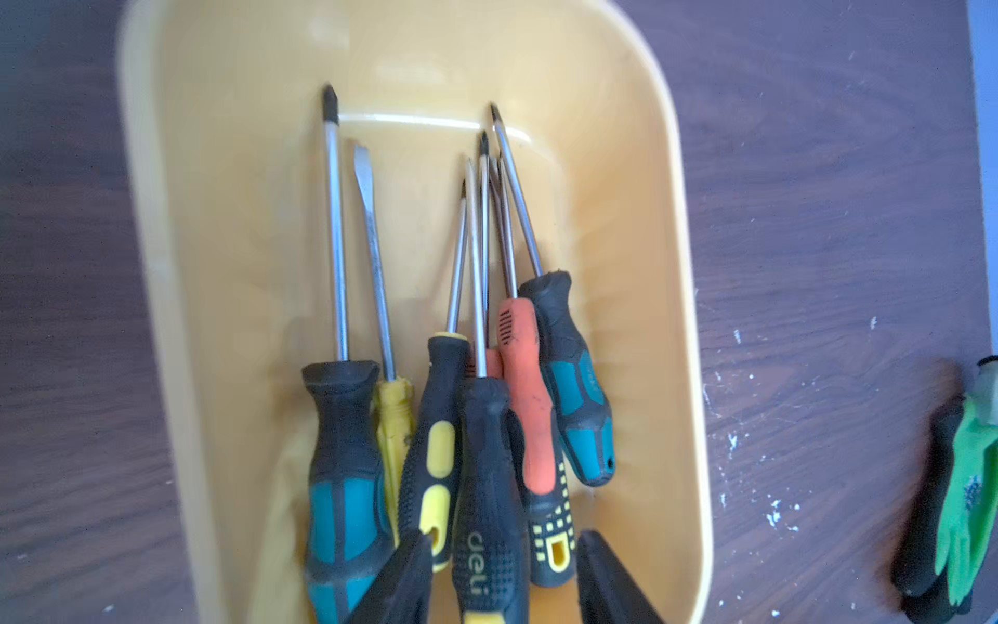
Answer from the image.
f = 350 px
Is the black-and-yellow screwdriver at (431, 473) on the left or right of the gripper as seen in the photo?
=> Left.
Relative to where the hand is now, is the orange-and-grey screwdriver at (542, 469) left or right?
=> Right.
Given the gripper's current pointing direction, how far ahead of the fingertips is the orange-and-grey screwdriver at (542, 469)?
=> 1.3 inches.
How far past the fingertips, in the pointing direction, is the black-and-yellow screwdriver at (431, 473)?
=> 1.1 inches.
